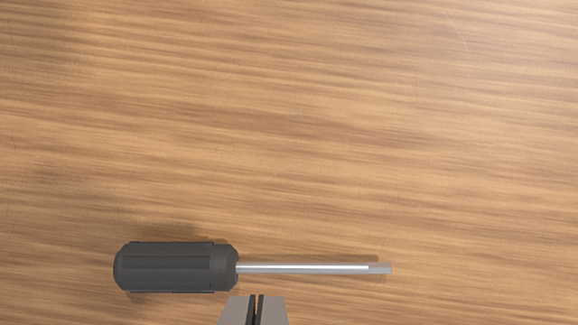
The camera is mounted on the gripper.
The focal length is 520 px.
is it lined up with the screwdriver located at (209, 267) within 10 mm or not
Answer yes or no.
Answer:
no
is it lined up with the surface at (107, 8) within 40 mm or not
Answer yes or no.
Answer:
no
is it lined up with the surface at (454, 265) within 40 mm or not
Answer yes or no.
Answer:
no
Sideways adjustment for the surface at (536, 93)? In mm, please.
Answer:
109 mm right, approximately.
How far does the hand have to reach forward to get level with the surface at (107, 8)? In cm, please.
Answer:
It's 8.4 cm.
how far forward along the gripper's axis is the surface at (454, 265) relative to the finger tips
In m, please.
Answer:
0.078 m from the fingertips.
